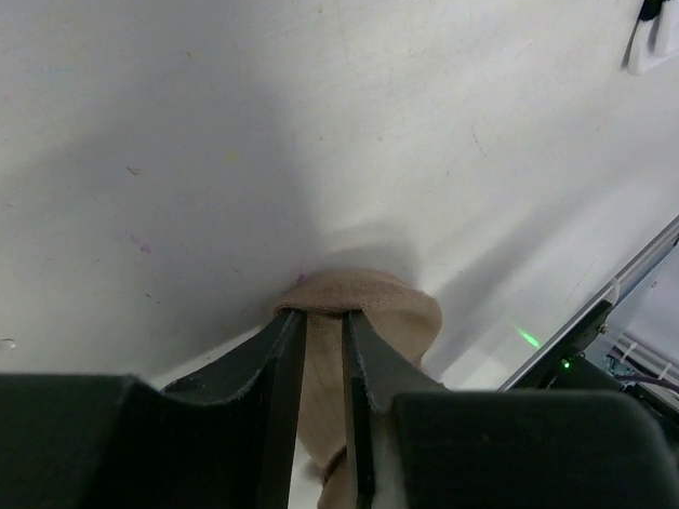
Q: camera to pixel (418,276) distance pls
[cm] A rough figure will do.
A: Close to 19 centimeters.
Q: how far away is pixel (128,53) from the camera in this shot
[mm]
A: About 82 millimeters from the camera.
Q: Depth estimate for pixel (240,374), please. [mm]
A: Its depth is about 81 millimeters.
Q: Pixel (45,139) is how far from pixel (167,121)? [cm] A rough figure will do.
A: 2 centimeters or so.
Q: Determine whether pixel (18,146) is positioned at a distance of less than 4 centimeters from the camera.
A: no
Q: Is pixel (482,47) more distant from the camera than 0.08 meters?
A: yes
